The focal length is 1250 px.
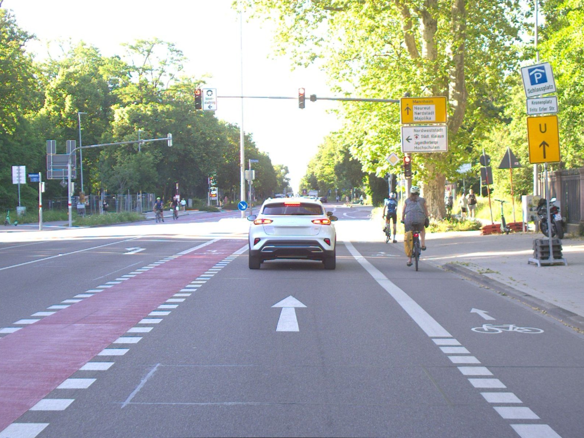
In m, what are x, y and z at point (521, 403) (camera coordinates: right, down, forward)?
(1.68, 1.33, 9.16)

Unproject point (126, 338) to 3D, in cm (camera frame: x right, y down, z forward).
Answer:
(-174, 124, 1305)

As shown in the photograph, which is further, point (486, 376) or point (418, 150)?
point (418, 150)

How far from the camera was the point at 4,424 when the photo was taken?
812 cm

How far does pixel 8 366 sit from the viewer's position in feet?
35.5

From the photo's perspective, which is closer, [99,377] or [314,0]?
[99,377]

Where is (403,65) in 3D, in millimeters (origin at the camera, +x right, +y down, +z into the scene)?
(5391, -7356, 60343)

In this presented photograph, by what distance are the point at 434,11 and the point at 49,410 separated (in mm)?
46072

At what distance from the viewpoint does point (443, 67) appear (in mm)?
52813

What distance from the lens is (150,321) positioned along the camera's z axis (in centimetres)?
1477

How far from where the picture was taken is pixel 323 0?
51.5m

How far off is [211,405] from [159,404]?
1.33 feet

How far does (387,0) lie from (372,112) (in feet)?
17.5

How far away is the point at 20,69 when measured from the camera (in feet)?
154

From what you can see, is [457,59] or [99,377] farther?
[457,59]

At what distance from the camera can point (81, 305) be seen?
17.1m

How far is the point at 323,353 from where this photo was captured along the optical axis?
11.8 meters

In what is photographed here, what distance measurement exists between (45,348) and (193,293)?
6.77m

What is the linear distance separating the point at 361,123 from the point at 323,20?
455 centimetres

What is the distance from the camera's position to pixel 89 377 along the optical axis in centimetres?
1033

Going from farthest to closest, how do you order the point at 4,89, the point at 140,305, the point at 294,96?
the point at 294,96 → the point at 4,89 → the point at 140,305

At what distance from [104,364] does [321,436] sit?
3684mm

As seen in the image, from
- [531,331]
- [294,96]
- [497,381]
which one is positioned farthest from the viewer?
[294,96]
